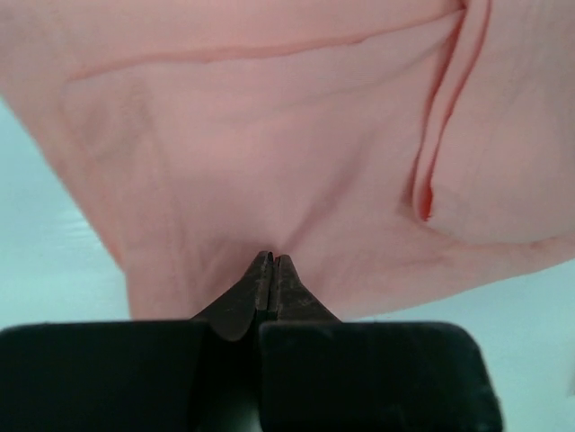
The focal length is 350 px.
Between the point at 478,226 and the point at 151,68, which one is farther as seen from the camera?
the point at 478,226

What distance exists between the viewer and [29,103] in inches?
5.11

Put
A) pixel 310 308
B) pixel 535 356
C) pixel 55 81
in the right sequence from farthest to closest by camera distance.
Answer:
pixel 535 356 → pixel 55 81 → pixel 310 308

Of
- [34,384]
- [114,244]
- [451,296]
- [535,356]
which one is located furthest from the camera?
[535,356]

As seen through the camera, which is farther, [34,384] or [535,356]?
[535,356]

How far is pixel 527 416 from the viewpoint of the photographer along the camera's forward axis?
0.257m

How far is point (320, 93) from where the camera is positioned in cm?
14.6

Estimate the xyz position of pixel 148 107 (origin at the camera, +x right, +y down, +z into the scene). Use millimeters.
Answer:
(-55, -44, 135)

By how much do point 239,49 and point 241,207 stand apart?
0.209ft

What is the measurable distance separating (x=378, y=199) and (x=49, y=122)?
140 mm

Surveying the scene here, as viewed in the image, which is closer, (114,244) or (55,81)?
(55,81)

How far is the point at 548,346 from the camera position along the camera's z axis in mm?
229

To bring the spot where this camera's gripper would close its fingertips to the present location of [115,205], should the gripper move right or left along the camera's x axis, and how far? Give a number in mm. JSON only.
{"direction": "left", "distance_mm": 67}

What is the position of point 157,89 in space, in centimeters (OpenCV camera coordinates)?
(-5.1, -5.0, 13.4)

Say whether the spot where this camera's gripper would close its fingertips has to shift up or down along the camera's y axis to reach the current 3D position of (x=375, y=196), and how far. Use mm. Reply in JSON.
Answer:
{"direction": "up", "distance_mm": 28}

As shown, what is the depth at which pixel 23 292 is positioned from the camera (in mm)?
161

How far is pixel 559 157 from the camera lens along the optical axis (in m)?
0.166

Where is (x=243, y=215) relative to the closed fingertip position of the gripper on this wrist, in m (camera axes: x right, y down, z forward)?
(-0.015, -0.019, 0.008)

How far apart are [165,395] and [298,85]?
0.132m

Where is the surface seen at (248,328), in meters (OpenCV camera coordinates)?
(-0.009, 0.022, 0.072)

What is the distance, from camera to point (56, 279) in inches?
6.32

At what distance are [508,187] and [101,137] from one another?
181 mm

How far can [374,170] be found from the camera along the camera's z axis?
0.160 meters

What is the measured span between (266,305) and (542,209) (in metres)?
0.160

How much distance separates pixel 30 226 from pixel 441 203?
18.3 cm

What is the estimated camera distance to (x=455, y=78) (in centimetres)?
15.1

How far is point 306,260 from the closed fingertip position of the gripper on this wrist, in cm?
2.4
